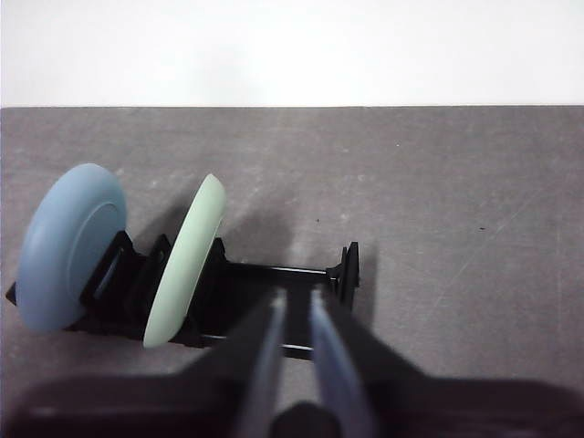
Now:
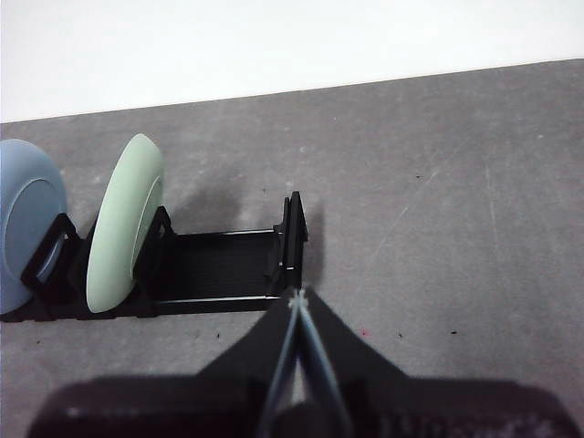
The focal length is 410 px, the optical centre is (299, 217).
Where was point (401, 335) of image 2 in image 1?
hidden
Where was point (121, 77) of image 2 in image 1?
[184, 75]
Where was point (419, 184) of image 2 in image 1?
[482, 238]
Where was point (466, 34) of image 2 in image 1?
[553, 68]
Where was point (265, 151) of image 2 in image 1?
[321, 174]
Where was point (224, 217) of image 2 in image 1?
[275, 246]
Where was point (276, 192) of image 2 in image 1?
[330, 224]
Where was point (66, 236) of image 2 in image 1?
[122, 250]
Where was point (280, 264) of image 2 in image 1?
hidden
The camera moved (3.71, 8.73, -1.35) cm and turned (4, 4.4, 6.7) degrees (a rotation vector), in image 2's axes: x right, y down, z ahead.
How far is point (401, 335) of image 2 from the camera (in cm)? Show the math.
Match in image 1: hidden, so can't triangulate
Estimated depth ≈ 42.8 cm
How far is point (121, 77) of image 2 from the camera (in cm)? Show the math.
Match in image 1: (184, 75)
Lens distortion: small
With the camera's turn undone = (184, 75) rotated by (-4, -4.4, -6.7) degrees = (138, 119)
Shift in y = 119 − 77 = 42 px
Pixels from centre = 119 − 217 = -98 px
Depth = (focal length × move down − pixels from centre × move ahead) / shift = (410 × 8.73 − (-98) × (-1.35)) / 42 = (3579.3 − 132.3) / 42 = 3447 / 42 = 82.1 cm
